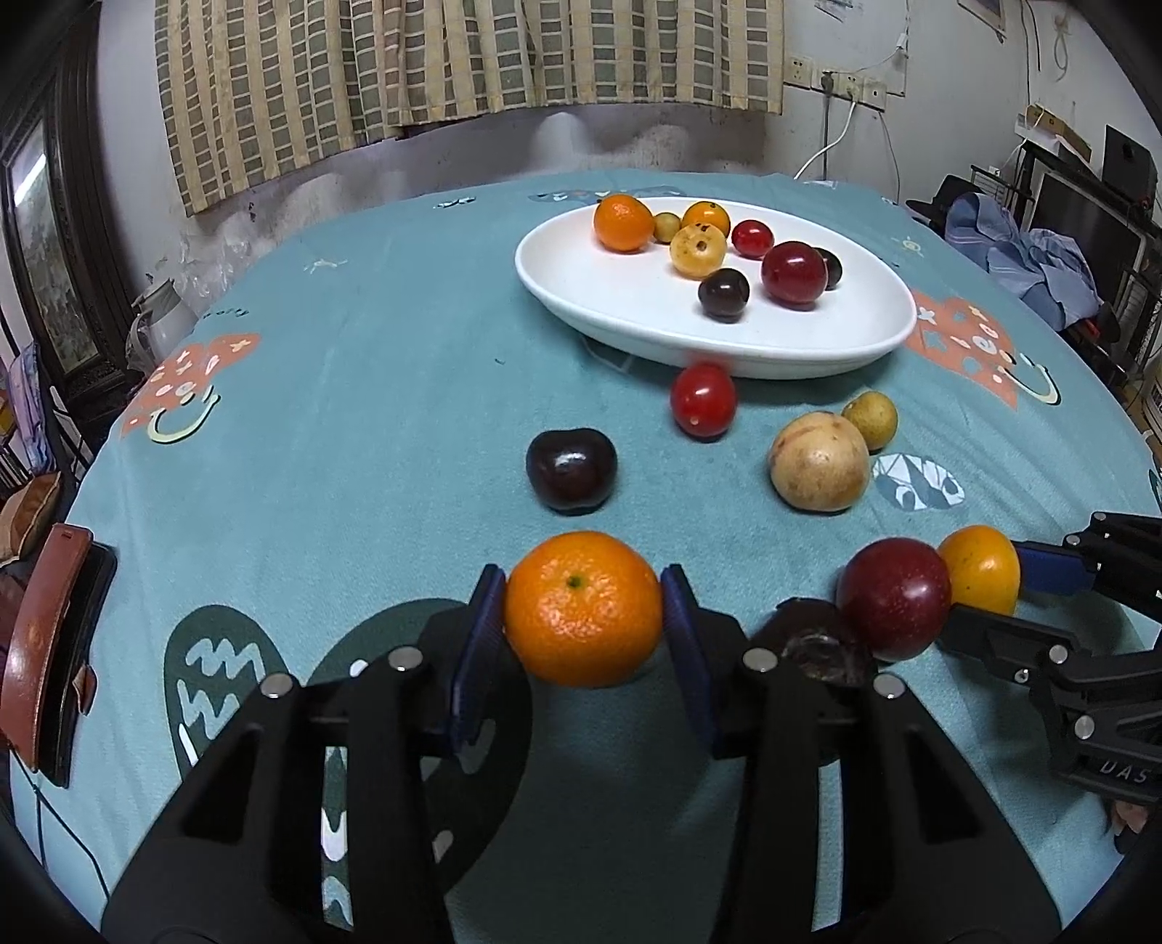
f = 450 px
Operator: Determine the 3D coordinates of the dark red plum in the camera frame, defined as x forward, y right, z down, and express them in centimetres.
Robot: (9.8, 8.9, 3.9)
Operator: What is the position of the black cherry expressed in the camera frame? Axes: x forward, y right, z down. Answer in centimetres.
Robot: (15.0, -0.3, 0.3)
